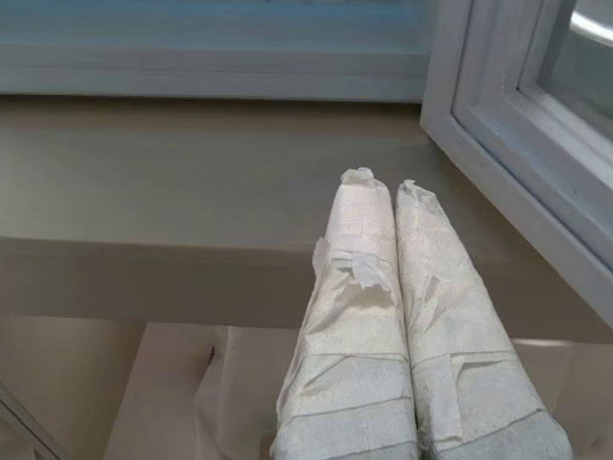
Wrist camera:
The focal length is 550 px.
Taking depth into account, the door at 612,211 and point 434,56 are 13 centimeters apart.
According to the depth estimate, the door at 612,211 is 25 centimeters from the camera.
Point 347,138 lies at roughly 38 centimeters from the camera.
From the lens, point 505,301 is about 34 centimeters away.
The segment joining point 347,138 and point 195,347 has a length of 54 centimeters.
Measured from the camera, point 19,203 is 35 centimeters away.
